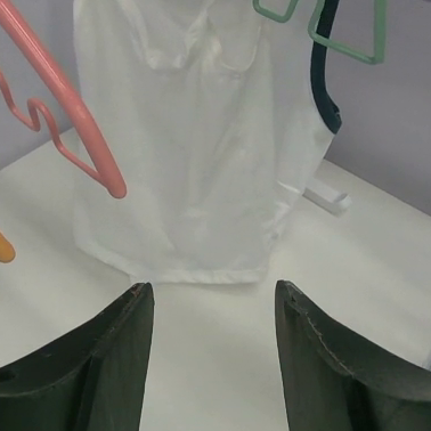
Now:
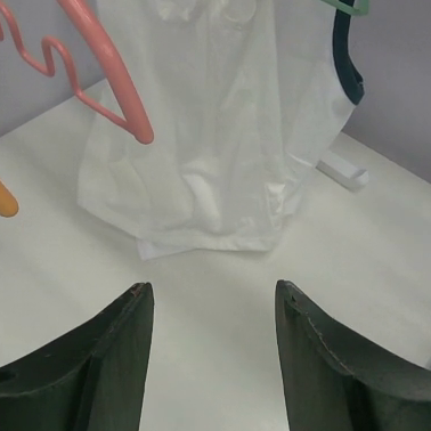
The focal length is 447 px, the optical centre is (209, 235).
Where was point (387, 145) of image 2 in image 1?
[367, 169]
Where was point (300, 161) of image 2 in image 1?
[284, 189]
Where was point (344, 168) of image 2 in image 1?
[327, 193]
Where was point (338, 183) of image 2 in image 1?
[322, 207]
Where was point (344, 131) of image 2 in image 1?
[326, 158]
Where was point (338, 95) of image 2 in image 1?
[318, 125]
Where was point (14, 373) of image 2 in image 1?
on the gripper
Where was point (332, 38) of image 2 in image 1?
[308, 74]
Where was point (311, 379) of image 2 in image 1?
on the gripper
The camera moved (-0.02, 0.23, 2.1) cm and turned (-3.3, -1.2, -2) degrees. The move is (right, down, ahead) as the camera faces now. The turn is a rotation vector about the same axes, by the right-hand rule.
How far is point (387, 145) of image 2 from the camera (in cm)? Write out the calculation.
In image 1: (367, 169)
Lens distortion: small
Without the rotation = (367, 169) rotated by (3.3, 1.2, 2) degrees = (382, 148)
Disparity in x = 382 - 387 = -5 px, too small to triangulate
Depth by eye ≈ 73.8 cm
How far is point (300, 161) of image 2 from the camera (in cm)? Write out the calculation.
In image 1: (284, 189)
Lens distortion: small
Without the rotation = (284, 189) rotated by (3.3, 1.2, 2) degrees = (296, 165)
Disparity in x = 296 - 300 = -4 px, too small to triangulate
Depth by eye ≈ 53.8 cm
